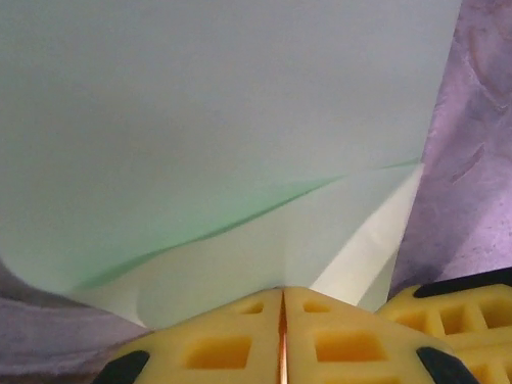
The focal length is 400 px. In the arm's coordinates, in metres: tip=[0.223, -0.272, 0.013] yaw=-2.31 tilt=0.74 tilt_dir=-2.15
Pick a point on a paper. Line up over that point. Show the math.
Paper: at (177, 75)
Going straight down, the gripper lands at: (277, 307)
Gap right in the picture ≈ -0.021 m
Gap up in the picture ≈ 0.055 m
Picture right, in the arm's axes = (cos(yaw), sin(yaw)) = (cos(-2.31), sin(-2.31)) = (-0.674, -0.739)
Picture up, in the arm's axes = (-sin(yaw), cos(yaw)) = (0.739, -0.674)
Move = gap right * picture right + gap up * picture up = -0.021 * (-0.674, -0.739) + 0.055 * (0.739, -0.674) = (0.055, -0.022) m
New position = tip + move = (0.223, -0.272) + (0.055, -0.022) = (0.278, -0.294) m
Distance to move = sqrt(0.055^2 + (-0.022)^2) = 0.059 m
Lined up before moving (within 0.02 m)? 0.059 >= 0.02, so no
